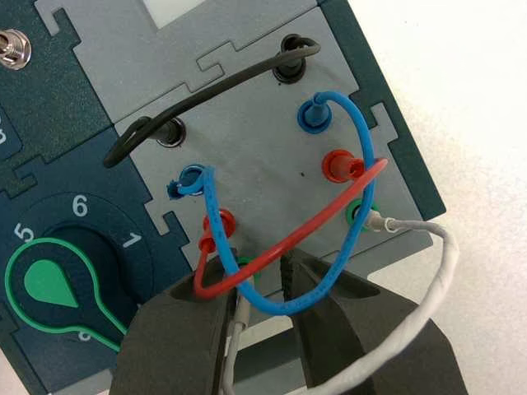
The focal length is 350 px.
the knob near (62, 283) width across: 5.2 cm
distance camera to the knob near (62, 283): 14.4 cm
